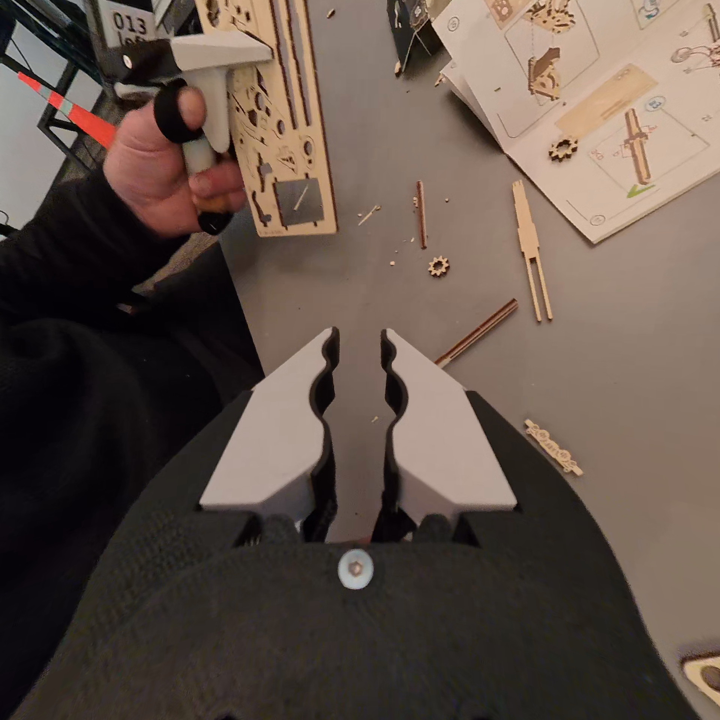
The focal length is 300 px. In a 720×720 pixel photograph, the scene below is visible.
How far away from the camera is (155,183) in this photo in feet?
0.822

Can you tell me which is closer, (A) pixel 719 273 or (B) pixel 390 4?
(A) pixel 719 273

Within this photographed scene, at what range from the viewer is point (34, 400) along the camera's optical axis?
0.649 ft

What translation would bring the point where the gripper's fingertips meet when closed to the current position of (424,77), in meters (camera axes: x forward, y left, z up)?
(0.095, -0.052, 0.216)

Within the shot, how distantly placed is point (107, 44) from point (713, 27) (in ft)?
1.271

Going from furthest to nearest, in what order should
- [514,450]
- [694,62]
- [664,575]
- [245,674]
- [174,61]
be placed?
[174,61]
[694,62]
[664,575]
[514,450]
[245,674]

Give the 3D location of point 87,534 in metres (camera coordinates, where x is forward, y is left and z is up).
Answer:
(0.178, 0.161, -0.103)

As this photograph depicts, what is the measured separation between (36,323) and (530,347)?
38.8 centimetres

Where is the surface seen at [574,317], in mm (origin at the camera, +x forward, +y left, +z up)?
(161, -114, 23)

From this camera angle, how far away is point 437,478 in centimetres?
6.8

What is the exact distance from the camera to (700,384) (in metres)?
0.131

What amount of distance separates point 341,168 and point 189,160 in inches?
5.05

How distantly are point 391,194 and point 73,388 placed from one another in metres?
0.282

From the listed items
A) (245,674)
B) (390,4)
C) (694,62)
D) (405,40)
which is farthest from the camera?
(390,4)

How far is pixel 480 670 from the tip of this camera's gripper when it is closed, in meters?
0.127

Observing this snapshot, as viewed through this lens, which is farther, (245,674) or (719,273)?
(719,273)

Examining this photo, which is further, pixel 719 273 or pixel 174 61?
pixel 174 61

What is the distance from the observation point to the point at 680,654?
119mm

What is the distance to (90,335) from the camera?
26.8 cm

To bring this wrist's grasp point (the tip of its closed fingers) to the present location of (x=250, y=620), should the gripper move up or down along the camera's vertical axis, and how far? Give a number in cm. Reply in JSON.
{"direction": "down", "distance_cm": 5.3}

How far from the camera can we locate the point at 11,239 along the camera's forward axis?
275 mm

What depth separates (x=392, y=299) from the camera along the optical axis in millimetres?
222

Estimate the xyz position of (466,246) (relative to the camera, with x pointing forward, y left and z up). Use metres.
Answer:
(0.201, -0.071, 0.076)

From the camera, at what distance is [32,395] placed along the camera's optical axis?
19.8cm

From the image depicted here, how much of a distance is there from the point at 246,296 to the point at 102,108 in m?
5.092

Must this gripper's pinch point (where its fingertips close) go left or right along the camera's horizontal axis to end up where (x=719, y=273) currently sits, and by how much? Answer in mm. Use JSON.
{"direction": "right", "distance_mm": 160}

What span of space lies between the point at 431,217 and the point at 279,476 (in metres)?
0.210
